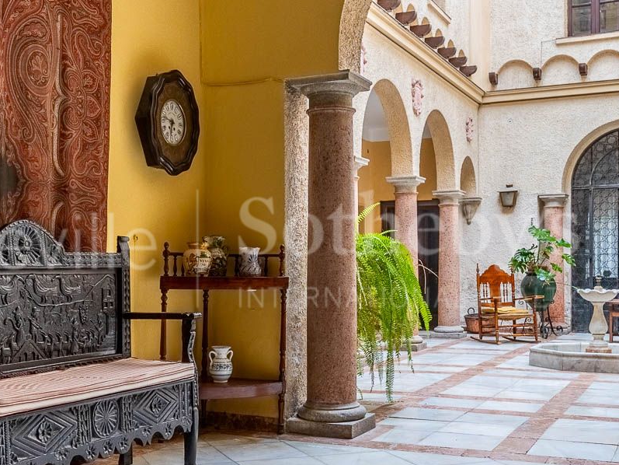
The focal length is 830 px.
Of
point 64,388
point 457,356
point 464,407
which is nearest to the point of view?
point 64,388

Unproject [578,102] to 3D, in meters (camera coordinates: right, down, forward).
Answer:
(4.29, -2.08, 13.66)

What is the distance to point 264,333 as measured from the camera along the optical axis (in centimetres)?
528

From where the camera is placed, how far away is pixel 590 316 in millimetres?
13830

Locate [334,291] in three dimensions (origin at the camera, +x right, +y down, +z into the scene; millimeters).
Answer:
(149, 371, 5233)

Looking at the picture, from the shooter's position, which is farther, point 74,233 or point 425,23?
point 425,23

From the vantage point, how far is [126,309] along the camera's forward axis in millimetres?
4479

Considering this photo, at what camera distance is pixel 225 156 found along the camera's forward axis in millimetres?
5414

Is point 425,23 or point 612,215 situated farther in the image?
point 612,215

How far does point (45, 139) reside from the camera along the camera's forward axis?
4.04m

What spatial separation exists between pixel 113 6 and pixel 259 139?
124 cm

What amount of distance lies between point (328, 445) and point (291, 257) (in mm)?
1175

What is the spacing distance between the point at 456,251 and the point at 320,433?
8191mm

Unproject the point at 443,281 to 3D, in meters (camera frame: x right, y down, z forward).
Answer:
(2.03, 0.75, 12.80)

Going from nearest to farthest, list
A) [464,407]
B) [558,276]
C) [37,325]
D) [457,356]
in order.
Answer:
[37,325] → [464,407] → [457,356] → [558,276]

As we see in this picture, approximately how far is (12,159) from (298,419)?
7.82ft

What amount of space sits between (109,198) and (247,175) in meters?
1.07

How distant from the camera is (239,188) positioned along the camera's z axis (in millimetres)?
5368

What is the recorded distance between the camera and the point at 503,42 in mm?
14047

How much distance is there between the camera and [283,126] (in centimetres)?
527

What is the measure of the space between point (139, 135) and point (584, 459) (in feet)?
10.1

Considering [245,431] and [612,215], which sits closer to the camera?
[245,431]

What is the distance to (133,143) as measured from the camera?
4813 millimetres
